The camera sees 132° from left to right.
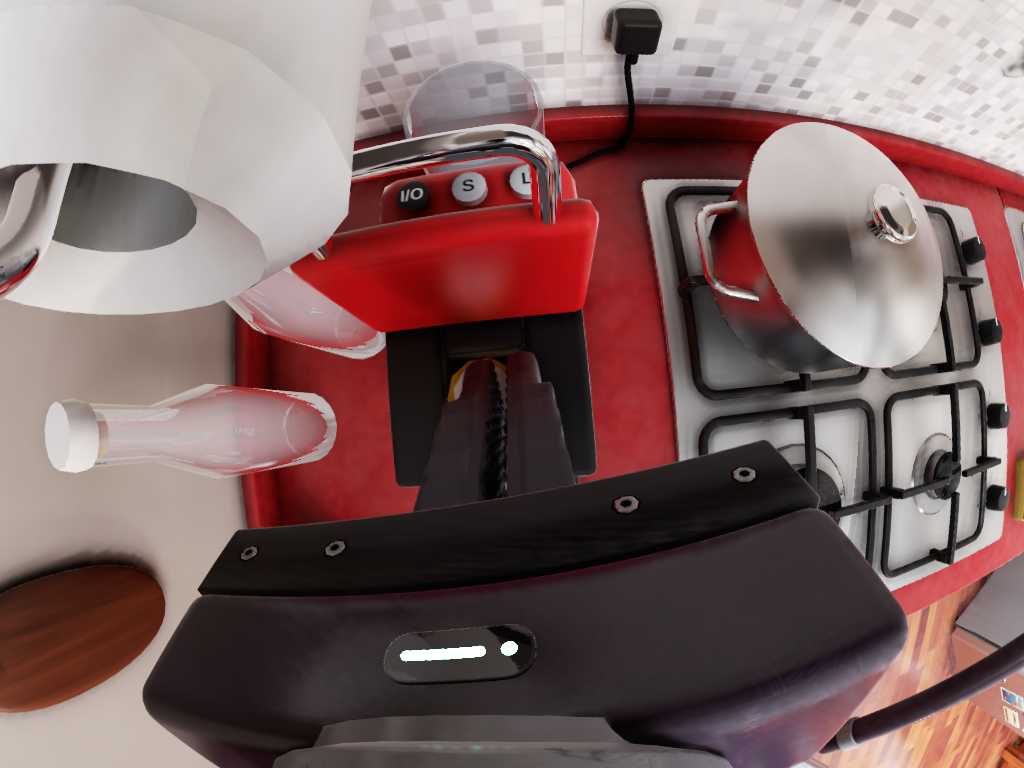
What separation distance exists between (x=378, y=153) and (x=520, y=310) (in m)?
0.105

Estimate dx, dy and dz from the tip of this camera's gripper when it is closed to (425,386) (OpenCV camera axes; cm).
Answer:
(-3.9, 0.2, 2.6)

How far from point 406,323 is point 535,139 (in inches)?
4.60

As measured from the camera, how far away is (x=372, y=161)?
9.2 cm

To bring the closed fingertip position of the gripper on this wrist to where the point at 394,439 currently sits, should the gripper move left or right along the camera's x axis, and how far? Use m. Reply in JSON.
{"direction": "left", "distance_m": 0.055}

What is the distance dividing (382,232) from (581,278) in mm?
72

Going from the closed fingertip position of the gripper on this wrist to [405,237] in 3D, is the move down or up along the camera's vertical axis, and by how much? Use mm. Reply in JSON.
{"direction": "up", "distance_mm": 42}

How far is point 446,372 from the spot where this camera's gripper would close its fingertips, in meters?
0.048

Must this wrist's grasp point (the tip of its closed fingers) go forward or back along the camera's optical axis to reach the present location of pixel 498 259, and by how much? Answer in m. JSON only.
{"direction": "back", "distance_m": 0.050}

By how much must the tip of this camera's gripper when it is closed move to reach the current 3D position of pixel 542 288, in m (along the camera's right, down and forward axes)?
(0.014, -0.035, -0.022)

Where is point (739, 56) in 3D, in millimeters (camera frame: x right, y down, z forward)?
(207, -298, 288)

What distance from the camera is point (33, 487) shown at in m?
0.157

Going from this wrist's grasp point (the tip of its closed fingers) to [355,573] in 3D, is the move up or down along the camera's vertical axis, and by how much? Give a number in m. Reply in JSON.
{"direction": "down", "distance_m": 0.031}

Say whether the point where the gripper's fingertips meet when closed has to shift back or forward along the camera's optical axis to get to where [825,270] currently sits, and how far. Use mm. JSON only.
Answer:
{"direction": "forward", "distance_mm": 40}

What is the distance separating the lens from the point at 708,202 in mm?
402

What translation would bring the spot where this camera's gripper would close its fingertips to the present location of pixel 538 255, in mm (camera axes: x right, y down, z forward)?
(11, -40, -51)

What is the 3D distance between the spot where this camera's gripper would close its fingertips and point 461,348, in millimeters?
38

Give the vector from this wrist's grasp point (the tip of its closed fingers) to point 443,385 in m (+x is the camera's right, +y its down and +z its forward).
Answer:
(-0.031, 0.001, 0.029)

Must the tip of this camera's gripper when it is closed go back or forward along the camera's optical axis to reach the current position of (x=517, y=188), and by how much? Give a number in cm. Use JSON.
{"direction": "forward", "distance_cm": 2.2}

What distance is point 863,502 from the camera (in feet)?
1.092
